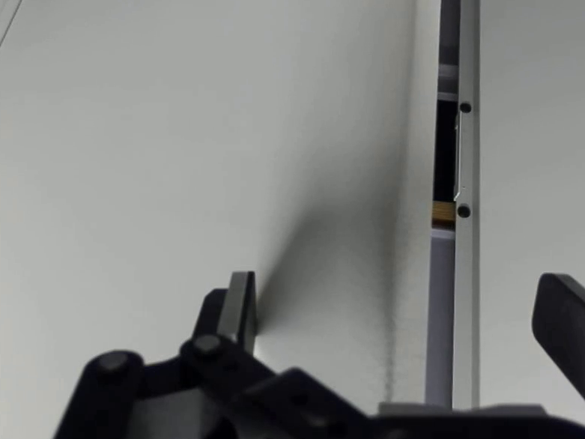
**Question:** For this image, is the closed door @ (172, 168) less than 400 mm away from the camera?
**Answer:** no

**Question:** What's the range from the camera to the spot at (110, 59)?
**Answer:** Along the camera's viewing axis, the spot at (110, 59) is 673 mm out.

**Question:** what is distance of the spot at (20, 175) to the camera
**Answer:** Relative to the camera, the spot at (20, 175) sits at a depth of 605 mm.

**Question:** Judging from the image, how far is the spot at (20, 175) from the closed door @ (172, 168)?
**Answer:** As the crow flies, the spot at (20, 175) to the closed door @ (172, 168) is 180 mm.

